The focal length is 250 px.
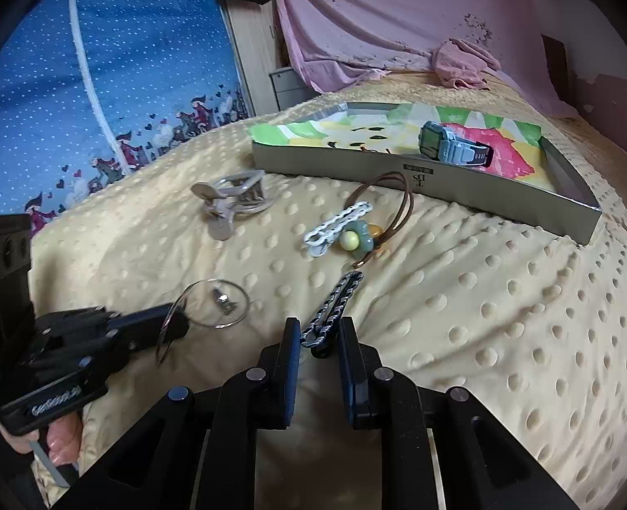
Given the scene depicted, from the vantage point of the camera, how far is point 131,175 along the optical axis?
11.10 inches

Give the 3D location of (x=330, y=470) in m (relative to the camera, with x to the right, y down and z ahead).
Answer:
(0.006, 0.083, 0.072)

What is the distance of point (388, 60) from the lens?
98.5 cm

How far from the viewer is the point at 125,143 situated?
62.3cm

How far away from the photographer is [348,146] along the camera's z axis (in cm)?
29.5

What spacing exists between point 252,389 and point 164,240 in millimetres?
184

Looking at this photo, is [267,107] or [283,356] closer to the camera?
[283,356]

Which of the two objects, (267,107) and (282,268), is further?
(267,107)

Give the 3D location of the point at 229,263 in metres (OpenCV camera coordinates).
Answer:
(-0.061, 0.006, 0.177)

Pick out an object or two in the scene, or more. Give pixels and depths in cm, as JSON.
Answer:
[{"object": "dark hair clip", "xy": [332, 308], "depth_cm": 12.9}, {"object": "box", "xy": [437, 184], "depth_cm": 17.1}, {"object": "watch", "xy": [449, 146], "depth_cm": 19.5}]

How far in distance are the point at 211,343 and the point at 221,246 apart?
0.081 meters

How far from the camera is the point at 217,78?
0.875 metres

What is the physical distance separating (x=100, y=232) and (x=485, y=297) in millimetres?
330

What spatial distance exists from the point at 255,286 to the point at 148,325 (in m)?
0.074

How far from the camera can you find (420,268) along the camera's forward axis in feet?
0.447

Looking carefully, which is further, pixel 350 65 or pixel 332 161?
pixel 350 65

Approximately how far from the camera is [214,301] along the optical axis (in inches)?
6.27

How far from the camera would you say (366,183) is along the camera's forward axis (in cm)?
20.0
